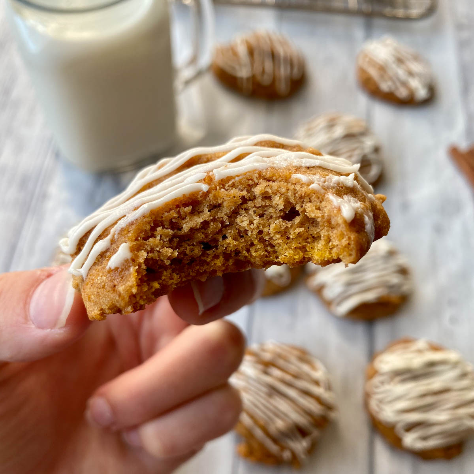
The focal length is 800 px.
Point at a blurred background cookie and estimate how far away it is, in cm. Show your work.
Pixel: (282, 403)
Opposite edges: (280, 463), (283, 344)
Size in the image = sqrt((283 - 280)^2 + (463 - 344)^2) = 119 px
Physical size: about 5.5 cm
Depth = focal length * physical size / size in the image = 800 * 5.5 / 119 = 37.0 cm
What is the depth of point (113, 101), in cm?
37.5
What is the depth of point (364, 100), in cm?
49.2
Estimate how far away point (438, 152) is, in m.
0.462
